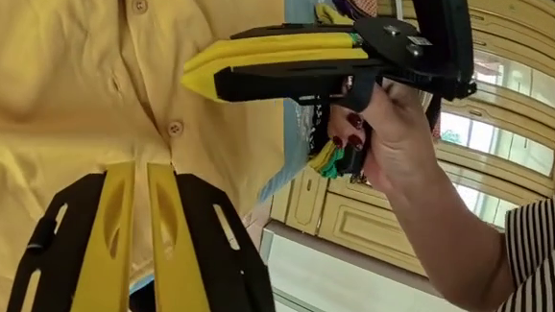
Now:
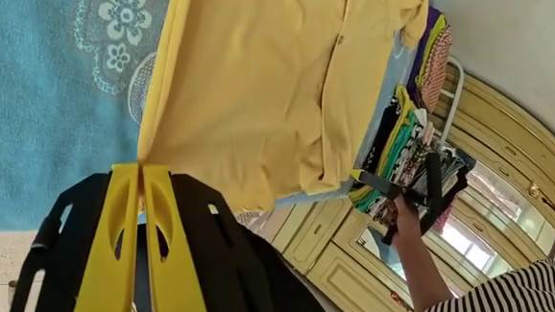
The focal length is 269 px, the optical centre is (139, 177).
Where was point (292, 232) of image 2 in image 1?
[286, 197]
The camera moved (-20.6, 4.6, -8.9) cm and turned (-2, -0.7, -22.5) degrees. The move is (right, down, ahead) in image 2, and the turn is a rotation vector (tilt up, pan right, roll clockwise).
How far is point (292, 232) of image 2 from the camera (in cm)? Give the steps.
Match in image 1: (286, 197)
Lens distortion: too large to triangulate
Depth by eye ~ 161.2 cm
